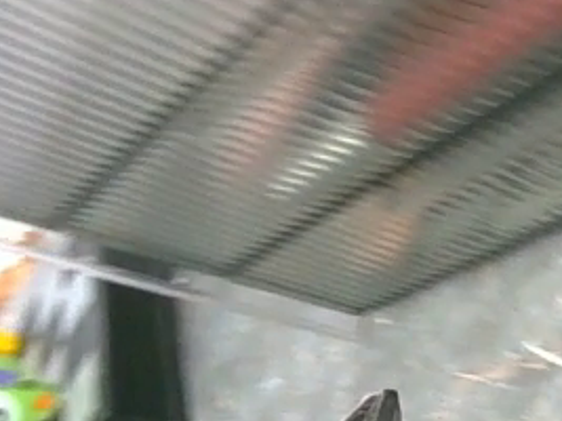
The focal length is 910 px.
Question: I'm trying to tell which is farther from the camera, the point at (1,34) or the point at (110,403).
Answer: The farther one is the point at (110,403).

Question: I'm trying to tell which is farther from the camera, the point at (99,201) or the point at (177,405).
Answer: The farther one is the point at (177,405).

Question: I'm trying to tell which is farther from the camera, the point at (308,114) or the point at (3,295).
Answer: The farther one is the point at (3,295).

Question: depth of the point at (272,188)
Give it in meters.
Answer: 0.241 meters, roughly.

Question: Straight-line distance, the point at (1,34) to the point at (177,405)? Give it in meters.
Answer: It's about 0.275 meters.

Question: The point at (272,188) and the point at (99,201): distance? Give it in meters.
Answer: Somewhere around 0.046 meters.

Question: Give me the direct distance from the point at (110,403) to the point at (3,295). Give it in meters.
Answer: That's roughly 0.443 meters.

